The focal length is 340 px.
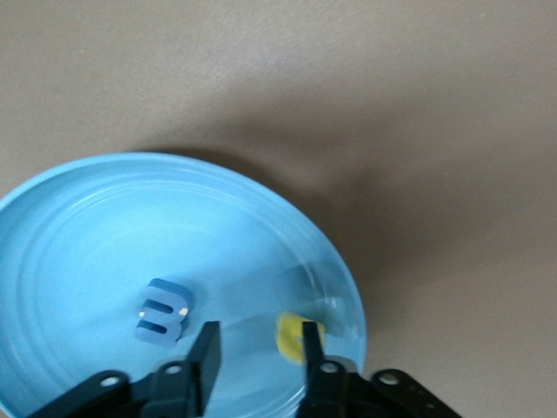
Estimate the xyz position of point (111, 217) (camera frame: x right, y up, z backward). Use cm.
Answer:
(-8.2, -0.2, -16.2)

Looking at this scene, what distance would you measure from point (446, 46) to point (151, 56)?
5.11 inches

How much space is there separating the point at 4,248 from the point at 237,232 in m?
0.111

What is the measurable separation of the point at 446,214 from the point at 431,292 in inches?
1.79

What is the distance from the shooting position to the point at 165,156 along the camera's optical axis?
13.5 cm

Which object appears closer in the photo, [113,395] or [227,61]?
[113,395]

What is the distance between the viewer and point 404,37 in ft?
0.476

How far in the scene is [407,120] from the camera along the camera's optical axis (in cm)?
15.6

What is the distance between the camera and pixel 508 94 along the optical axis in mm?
152

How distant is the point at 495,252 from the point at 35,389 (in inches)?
10.42

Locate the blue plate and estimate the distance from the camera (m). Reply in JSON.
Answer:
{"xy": [78, 226], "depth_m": 0.163}

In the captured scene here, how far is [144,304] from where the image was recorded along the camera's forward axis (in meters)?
0.176

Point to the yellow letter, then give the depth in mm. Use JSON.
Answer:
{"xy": [293, 339], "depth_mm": 180}

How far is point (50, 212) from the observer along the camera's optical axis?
157mm

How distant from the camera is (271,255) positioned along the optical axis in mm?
165

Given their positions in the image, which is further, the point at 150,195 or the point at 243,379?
the point at 243,379

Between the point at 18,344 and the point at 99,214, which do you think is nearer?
the point at 99,214

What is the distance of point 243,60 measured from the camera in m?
0.149

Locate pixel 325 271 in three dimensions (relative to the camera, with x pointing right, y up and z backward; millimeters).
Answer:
(21, -28, -160)
